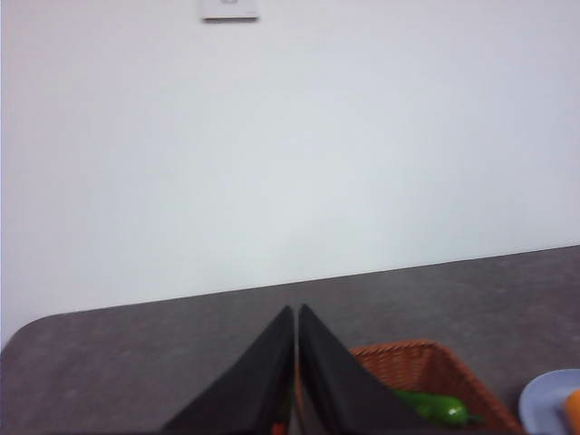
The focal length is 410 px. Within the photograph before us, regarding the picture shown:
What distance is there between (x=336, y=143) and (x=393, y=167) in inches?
4.92

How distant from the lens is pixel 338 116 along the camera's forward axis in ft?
2.402

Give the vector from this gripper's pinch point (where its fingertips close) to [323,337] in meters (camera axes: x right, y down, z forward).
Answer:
(0.005, -0.001, -0.025)

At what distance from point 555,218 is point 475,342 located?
17.96 inches

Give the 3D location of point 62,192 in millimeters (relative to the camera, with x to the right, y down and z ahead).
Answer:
(-383, -42, 678)

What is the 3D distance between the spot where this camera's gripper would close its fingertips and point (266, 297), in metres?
0.665

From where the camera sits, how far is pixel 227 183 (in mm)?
729

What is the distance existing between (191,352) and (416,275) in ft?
1.513

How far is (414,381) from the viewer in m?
0.525

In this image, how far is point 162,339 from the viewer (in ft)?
2.173

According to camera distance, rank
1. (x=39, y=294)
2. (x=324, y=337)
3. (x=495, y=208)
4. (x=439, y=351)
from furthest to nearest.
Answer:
(x=495, y=208)
(x=39, y=294)
(x=439, y=351)
(x=324, y=337)

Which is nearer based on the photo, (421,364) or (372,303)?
(421,364)

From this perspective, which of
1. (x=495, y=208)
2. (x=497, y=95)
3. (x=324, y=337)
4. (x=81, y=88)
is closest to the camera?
(x=324, y=337)

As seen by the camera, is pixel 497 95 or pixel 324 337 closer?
pixel 324 337

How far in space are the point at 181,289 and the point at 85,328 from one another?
16.8 centimetres

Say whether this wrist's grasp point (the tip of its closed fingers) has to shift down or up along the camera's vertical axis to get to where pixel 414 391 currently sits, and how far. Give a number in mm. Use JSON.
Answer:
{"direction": "down", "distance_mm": 189}

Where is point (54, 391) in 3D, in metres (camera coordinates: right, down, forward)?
(-0.328, 0.236, 0.559)

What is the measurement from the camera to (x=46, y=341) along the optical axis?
66.8cm

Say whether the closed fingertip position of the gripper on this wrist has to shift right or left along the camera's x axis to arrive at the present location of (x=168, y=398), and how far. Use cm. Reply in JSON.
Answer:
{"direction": "left", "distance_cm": 16.9}

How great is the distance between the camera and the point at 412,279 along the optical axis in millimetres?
819

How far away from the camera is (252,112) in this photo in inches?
27.56

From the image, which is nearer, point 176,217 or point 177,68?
point 177,68

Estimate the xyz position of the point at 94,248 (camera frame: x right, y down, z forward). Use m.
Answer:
(-0.350, 0.053, 0.717)

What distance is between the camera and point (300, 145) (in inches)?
28.94

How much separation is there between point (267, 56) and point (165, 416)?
54.9 centimetres

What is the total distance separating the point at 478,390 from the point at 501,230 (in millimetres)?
537

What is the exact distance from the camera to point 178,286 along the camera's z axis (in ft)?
2.546
